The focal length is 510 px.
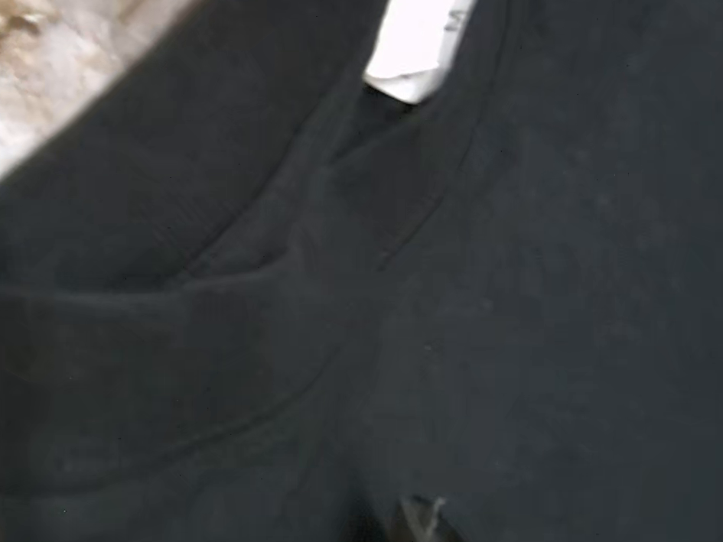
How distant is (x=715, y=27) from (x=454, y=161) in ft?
0.23

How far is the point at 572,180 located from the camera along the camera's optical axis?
0.400 ft

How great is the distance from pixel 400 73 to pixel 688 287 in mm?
77

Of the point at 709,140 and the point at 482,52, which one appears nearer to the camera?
the point at 482,52

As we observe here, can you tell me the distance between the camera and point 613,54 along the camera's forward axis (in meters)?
0.12

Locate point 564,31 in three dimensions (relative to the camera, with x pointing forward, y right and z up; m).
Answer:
(0.120, 0.042, 0.049)

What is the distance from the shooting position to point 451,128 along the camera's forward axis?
0.370 ft

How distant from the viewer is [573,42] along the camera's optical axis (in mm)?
121

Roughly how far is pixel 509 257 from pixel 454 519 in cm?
5.2

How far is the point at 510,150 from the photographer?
0.385ft

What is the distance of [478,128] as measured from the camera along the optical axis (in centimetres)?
11.5

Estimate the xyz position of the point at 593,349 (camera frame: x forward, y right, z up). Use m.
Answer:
(0.124, 0.046, -0.015)

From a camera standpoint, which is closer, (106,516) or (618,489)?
(106,516)

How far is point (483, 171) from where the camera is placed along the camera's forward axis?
0.380 feet

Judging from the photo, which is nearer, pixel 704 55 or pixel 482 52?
pixel 482 52

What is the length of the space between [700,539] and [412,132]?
101 millimetres

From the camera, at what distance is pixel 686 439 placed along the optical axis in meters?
0.13

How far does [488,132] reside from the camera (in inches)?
4.56

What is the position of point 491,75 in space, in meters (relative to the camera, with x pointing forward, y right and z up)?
(0.115, 0.026, 0.039)

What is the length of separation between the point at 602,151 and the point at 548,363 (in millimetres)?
44

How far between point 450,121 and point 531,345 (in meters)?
0.05
